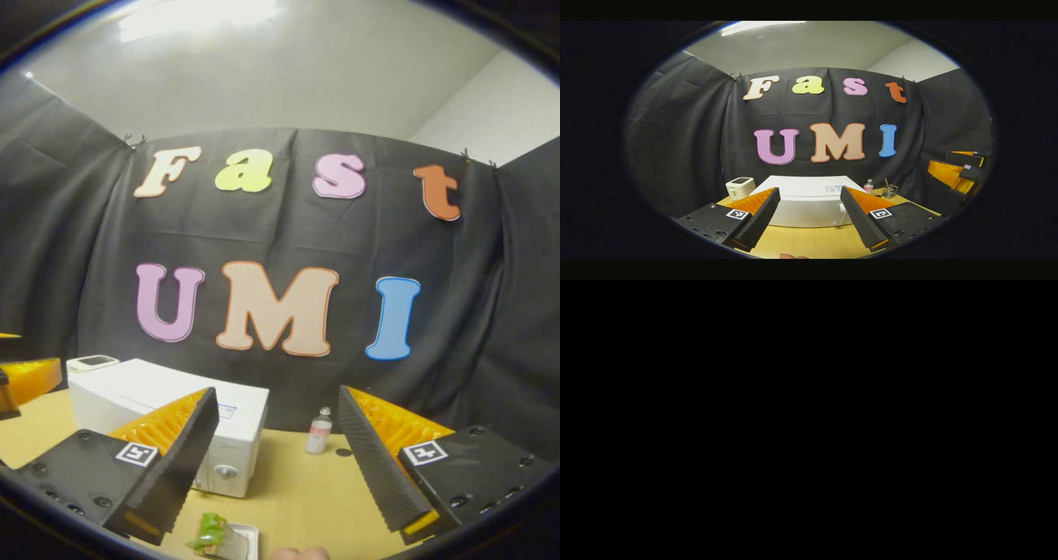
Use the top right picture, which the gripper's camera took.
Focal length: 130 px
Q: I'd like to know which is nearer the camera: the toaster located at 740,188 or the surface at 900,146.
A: The toaster located at 740,188 is closest.
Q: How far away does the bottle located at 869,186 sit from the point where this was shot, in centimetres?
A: Roughly 61.0 cm from the viewpoint.
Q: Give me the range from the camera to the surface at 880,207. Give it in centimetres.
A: Looks like 7.6 cm.
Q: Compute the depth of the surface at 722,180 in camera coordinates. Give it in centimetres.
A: The surface at 722,180 sits about 71.3 cm away.
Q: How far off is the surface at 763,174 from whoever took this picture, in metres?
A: Approximately 0.729 m.
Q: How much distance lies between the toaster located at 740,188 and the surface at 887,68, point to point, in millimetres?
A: Around 1399 mm, point to point.
